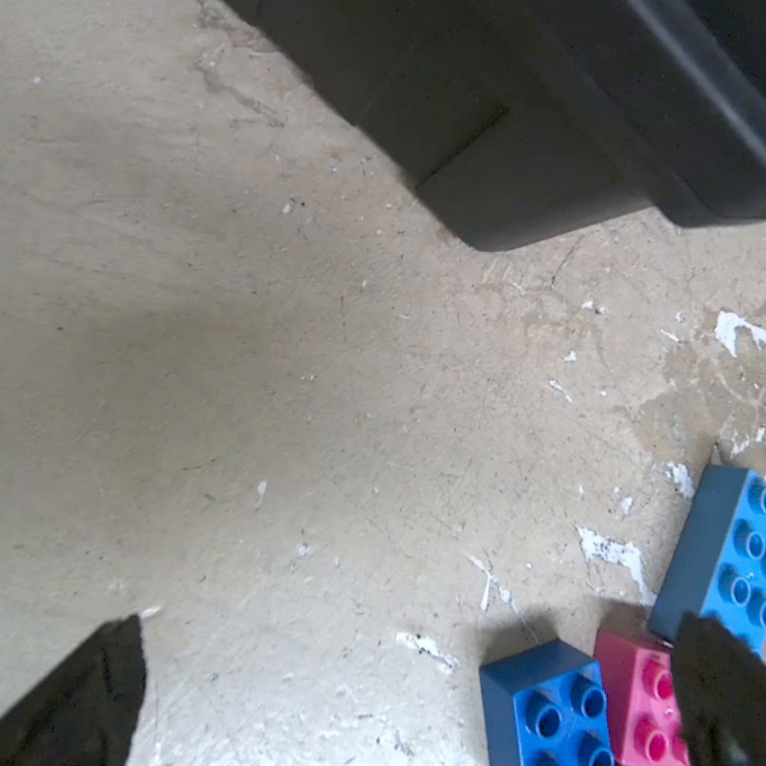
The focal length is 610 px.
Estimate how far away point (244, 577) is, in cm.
16.4
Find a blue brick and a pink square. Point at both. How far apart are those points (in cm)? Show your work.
Blue brick: pixel (545, 699), depth ≈ 17.3 cm
Pink square: pixel (647, 741), depth ≈ 18.1 cm
Offset across the image ≈ 3.6 cm
Depth offset = 18.1 − 17.3 = 0.8 cm
Distance = √(offset across the image² + depth offset²) = √(3.6² + 0.8²) = 3.7 cm
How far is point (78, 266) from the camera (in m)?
0.16
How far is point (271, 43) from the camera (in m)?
0.19
